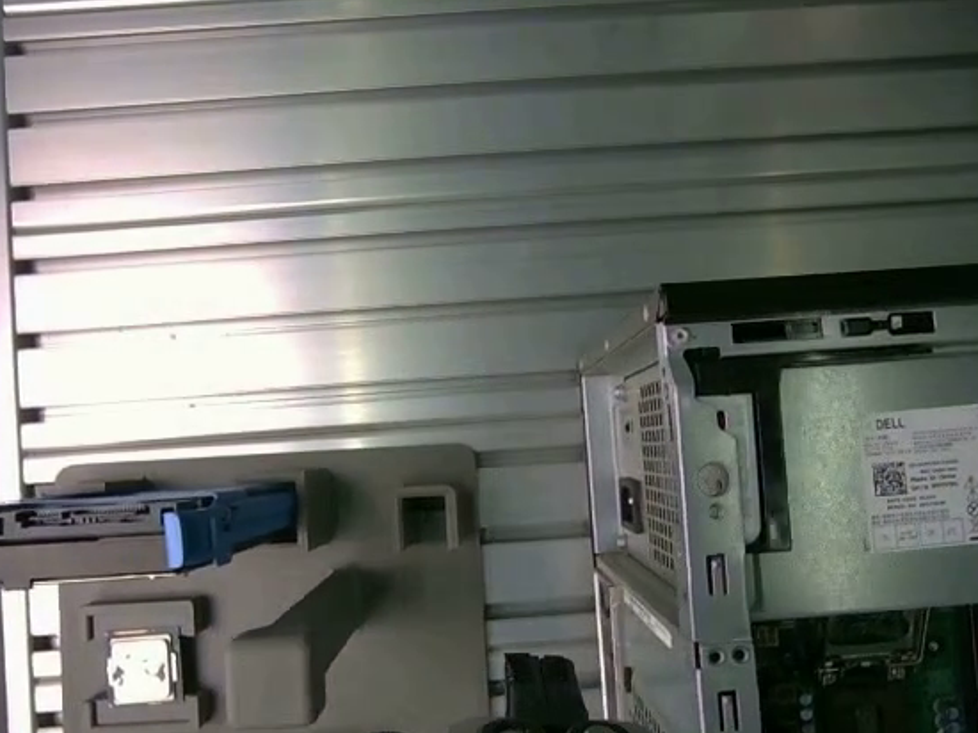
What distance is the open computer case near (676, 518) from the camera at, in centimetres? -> 20.5 cm
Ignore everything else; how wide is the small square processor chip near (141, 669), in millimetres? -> 34 mm
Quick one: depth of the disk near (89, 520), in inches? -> 8.5 in
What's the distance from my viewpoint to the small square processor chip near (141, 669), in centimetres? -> 34.5 cm
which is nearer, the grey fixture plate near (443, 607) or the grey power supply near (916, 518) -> the grey power supply
